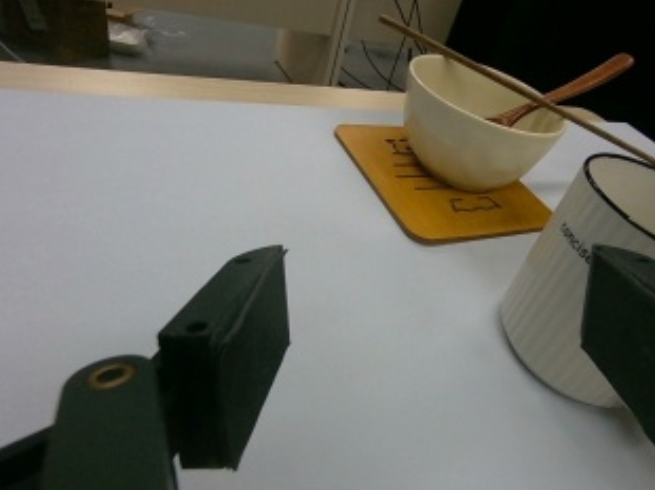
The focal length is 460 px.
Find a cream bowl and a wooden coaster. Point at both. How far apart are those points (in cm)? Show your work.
Cream bowl: pixel (478, 155), depth ~ 30.0 cm
Wooden coaster: pixel (440, 214), depth ~ 30.7 cm
Gap across the image ~ 4.6 cm
Depth gap = 30.7 - 30.0 = 0.7 cm
Straight-line distance = sqrt(gap across the image**2 + depth gap**2) = sqrt(4.6**2 + 0.7**2) = 4.7 cm
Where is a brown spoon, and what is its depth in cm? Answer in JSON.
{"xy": [618, 64], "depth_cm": 35.8}
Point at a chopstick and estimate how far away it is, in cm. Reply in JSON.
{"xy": [535, 98], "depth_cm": 33.4}
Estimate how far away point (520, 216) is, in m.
0.337
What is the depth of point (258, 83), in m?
0.428
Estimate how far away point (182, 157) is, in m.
0.275
